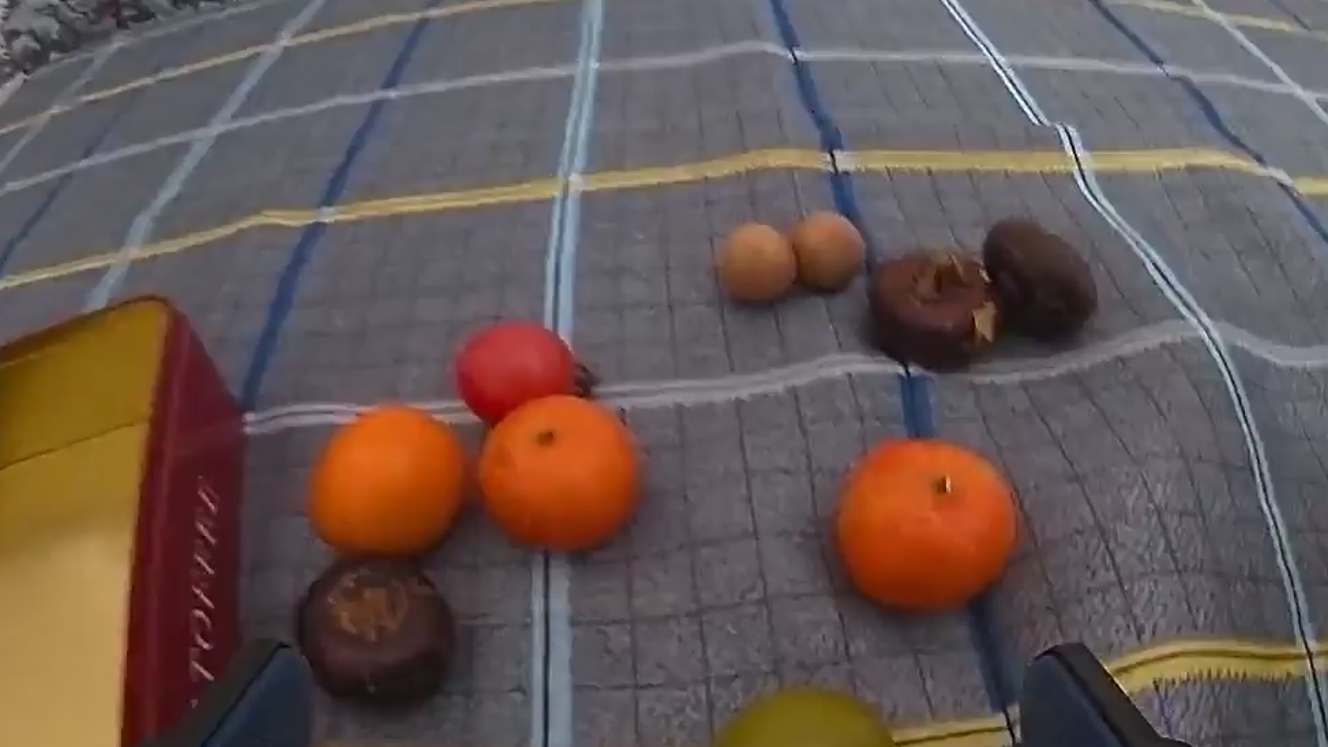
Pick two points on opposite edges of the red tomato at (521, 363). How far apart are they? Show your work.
Physical span ≈ 3.3 cm
Edges: (457, 386), (568, 348)
Span in the image = sqrt((568 - 457)^2 + (386 - 348)^2) = 117 px
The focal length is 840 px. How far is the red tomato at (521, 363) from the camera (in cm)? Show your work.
Distance = focal length * physical span / span in the image = 840 * 3.3 / 117 = 23.7 cm
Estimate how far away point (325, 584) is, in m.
0.19
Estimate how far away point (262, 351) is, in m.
0.29
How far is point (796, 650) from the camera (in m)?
0.19
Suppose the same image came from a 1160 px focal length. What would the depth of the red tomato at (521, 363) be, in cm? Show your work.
Distance = focal length * physical span / span in the image = 1160 * 3.3 / 117 = 32.7 cm
